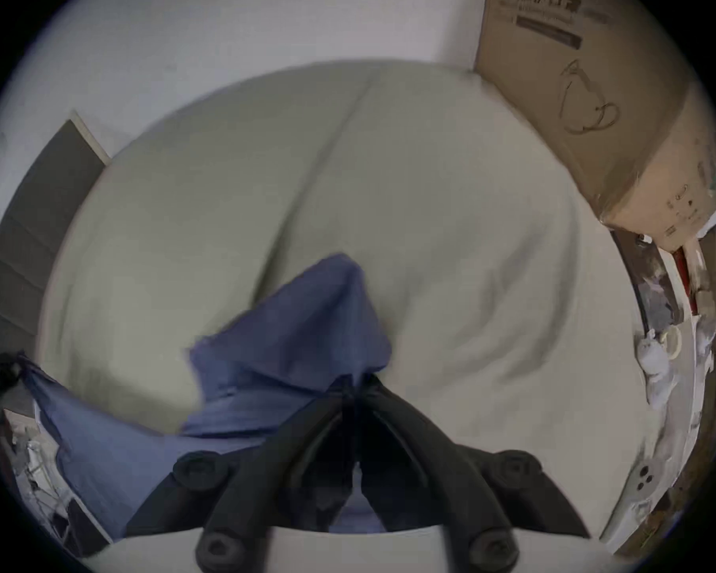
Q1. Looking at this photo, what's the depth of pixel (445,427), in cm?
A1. Roughly 12.1 cm.

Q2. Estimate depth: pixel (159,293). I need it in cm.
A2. Around 17.6 cm.

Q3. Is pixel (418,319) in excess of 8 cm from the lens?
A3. yes

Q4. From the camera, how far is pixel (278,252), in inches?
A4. Somewhere near 7.0 in.

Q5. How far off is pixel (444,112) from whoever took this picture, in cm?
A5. Looks like 26.6 cm.

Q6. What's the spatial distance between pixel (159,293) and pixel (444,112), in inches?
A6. Just about 17.7 in.

